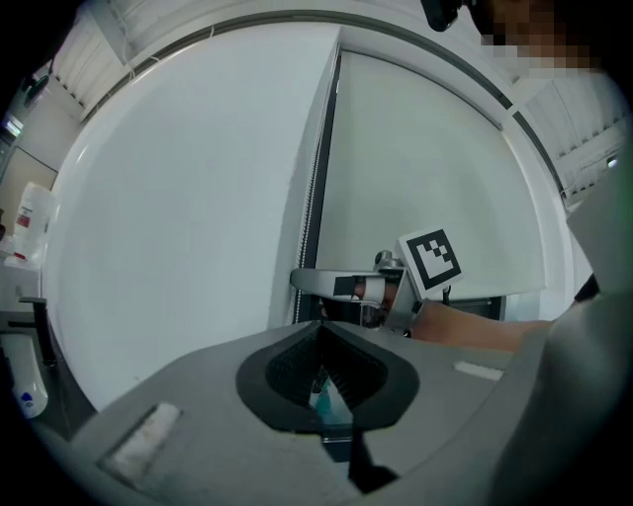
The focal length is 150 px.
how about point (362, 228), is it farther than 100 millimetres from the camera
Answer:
Yes
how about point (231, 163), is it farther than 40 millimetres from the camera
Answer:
Yes
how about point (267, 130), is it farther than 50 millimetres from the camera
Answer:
Yes
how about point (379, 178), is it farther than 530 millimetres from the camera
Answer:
No
